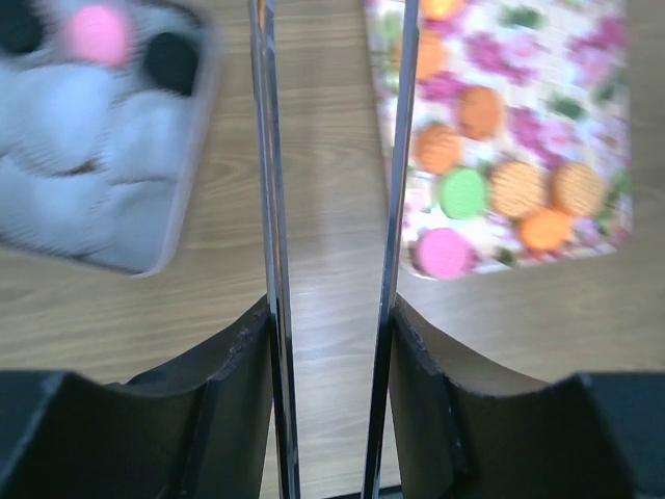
1. Will a move to the left bring the gripper farther from the black cookie near (171, 60)? Return JSON.
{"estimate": false}
2. To bring the tray near (592, 94) to the pink cookie near (96, 31), should the robot move it toward the left or the right side of the image? Return JSON.
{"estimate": "left"}
3. Toward which side edge of the image should the tin near (192, 156) be moved to line up with the gripper? Return JSON.
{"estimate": "right"}
